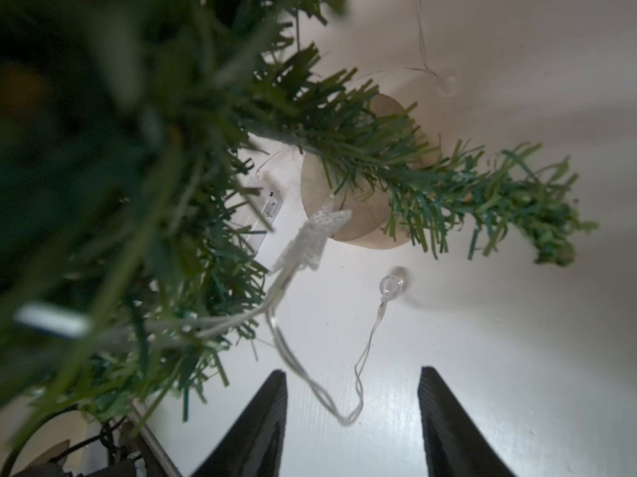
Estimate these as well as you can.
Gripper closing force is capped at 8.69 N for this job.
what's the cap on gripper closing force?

The closing force is capped at 8.69 N.

Distance of the end bulb at x=390, y=284 from the lens in cm?

19.8 cm

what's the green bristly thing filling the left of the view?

a small artificial Christmas tree

Any idea how far the tabletop at x=579, y=330 is from the spot at x=636, y=217 in cm?

6.0 cm

Is the tabletop at x=579, y=330 at less than 25 cm from the camera?

Yes

what's the real distance the spot at x=607, y=153 to the end bulb at x=390, y=284
Give it in cm.

14.4 cm

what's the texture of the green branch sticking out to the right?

bristly, needle-like

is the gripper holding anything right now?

No, the two dark fingers are open with nothing between them.

